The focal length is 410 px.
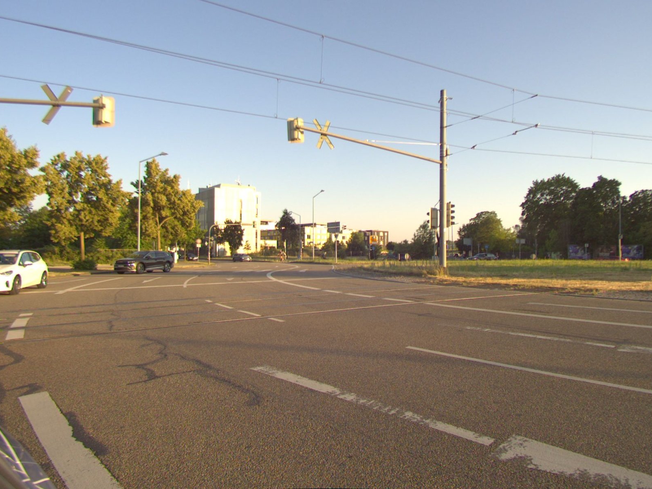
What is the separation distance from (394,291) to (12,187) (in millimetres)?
20754

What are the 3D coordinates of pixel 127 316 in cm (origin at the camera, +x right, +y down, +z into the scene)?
(-453, 161, 936)

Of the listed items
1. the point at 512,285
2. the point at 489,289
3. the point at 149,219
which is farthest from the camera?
the point at 149,219

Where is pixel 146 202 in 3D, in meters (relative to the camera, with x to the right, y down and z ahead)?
(-16.85, -3.81, 38.44)

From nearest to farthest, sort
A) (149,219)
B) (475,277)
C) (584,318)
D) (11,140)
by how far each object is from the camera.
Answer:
(584,318) → (475,277) → (11,140) → (149,219)

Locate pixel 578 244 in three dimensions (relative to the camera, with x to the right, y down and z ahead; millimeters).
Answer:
(49496, 70, 79072)

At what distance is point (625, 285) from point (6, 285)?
858 inches

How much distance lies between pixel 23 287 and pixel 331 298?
465 inches

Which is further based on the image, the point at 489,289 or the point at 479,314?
the point at 489,289

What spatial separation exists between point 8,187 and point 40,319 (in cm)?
1670

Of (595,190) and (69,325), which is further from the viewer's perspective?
(595,190)

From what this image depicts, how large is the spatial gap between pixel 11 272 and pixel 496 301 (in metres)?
16.2

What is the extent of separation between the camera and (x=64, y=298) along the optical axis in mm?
13656

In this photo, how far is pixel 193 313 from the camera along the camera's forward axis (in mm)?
9765

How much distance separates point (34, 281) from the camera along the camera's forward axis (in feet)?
52.9

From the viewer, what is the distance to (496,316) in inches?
340

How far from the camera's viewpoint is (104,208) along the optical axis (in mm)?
30436

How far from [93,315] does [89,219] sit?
24.0 meters

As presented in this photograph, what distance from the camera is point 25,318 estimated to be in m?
9.47

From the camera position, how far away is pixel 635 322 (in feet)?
25.3

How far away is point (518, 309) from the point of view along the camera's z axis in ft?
31.1

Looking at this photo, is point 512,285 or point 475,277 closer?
point 512,285

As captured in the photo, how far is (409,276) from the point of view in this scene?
1997cm
